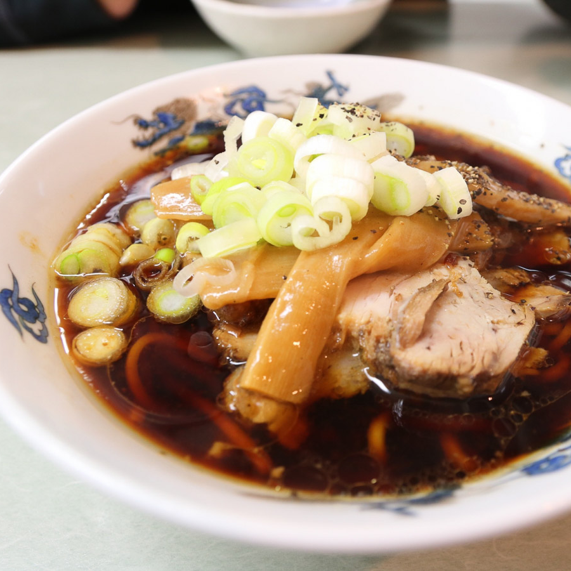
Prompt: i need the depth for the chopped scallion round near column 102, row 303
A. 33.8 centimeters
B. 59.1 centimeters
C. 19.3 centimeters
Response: C.

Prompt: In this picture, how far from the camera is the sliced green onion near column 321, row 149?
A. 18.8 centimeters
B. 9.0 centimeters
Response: A.

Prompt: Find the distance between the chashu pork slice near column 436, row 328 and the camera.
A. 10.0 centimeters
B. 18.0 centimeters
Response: B.

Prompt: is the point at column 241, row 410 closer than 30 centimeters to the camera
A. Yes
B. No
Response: A.

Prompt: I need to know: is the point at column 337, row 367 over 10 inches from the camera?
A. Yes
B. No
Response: B.

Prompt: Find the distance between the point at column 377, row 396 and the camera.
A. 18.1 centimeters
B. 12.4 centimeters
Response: A.

